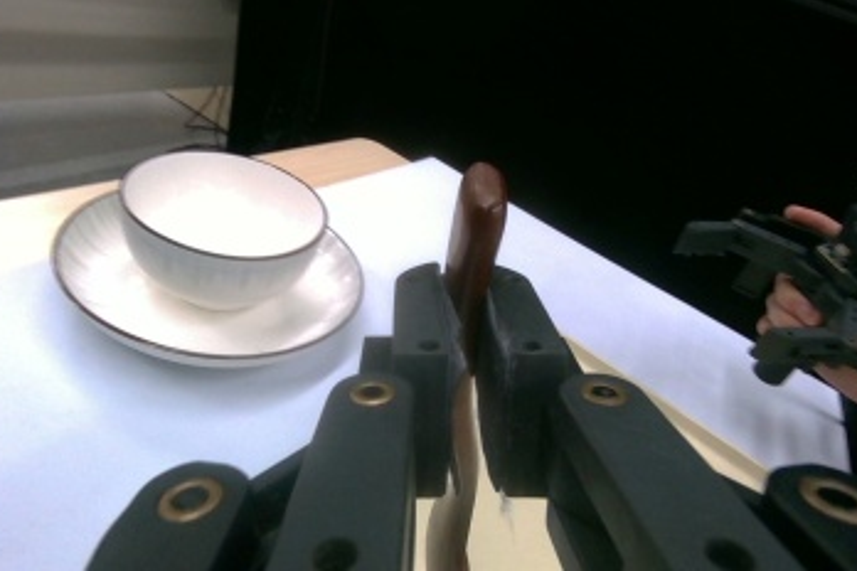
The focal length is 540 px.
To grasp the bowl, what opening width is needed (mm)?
110 millimetres.
